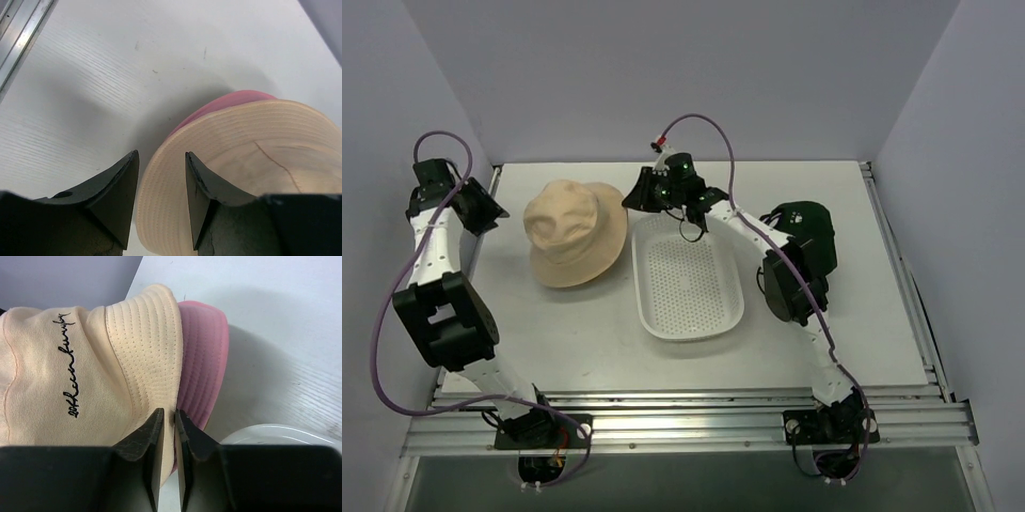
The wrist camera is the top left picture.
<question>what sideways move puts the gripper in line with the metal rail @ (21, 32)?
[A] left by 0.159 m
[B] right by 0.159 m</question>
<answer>A</answer>
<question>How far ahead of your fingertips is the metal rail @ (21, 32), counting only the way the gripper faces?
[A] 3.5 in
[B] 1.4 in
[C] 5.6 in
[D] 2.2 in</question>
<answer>C</answer>
